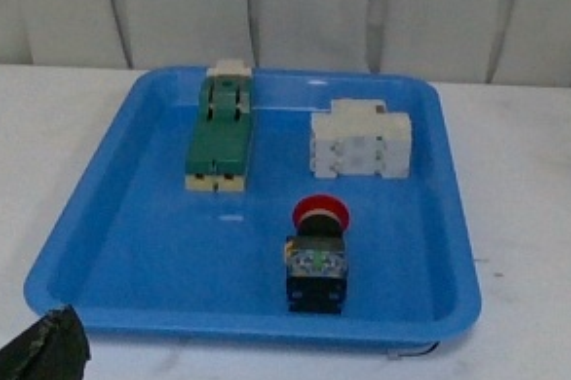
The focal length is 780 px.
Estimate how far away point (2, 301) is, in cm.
47.8
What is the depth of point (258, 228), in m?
0.55
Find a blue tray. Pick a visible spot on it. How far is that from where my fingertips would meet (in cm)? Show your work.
Where the fingertips would meet: at (385, 318), depth ≈ 10.2 cm
Blue tray: at (154, 258), depth ≈ 51.7 cm
Forward = object depth - fingertip depth = 51.7 - 10.2 = 41.5 cm
Right of the fingertips ≈ -11.6 cm
Down from the fingertips ≈ 4.8 cm
Straight-line distance = √(forward² + right² + down²) = √(41.5² + (-11.6)² + 4.8²) = 43.4 cm
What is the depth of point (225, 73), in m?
0.64
